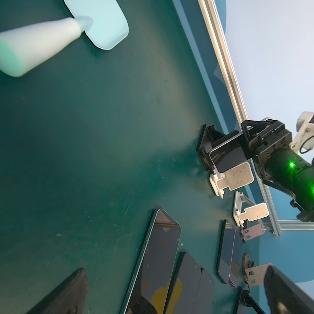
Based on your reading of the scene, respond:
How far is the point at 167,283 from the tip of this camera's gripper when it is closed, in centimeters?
20.0

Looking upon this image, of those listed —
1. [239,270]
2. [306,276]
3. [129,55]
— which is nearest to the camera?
[129,55]

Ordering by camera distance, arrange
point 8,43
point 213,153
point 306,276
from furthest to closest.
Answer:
point 306,276, point 213,153, point 8,43

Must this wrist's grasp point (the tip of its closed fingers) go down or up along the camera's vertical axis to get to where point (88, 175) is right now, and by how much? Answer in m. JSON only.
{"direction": "up", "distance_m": 0.038}

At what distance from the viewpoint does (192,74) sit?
0.466m

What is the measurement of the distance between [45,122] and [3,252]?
102mm

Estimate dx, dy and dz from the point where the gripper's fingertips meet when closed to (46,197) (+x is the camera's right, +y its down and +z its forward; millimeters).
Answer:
(-105, -24, 74)

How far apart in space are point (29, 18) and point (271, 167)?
1.151ft

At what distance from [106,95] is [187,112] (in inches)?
8.42

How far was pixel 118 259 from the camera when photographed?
20.3 centimetres

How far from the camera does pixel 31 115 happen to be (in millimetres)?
170

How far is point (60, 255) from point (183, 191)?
0.221 meters

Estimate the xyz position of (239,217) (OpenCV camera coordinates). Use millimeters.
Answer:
(278, 189, 548)

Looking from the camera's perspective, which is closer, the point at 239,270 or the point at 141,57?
the point at 141,57

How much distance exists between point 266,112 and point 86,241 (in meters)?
0.600

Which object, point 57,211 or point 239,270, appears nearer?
point 57,211

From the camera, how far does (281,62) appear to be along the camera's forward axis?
45.8 centimetres

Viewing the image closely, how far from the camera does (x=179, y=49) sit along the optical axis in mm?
429

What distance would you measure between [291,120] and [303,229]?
1.847 feet

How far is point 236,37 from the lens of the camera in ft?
1.525

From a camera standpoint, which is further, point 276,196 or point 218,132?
point 276,196

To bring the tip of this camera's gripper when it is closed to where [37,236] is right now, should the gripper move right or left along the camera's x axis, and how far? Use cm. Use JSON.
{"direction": "left", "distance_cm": 10.7}

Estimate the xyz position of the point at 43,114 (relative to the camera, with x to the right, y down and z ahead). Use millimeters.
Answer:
(-102, -35, 177)

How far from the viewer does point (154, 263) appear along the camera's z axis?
23.8cm

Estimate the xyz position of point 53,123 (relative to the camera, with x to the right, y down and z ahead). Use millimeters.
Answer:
(-97, -28, 181)

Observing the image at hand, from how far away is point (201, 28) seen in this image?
1.523 feet

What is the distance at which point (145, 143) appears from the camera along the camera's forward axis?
276 millimetres
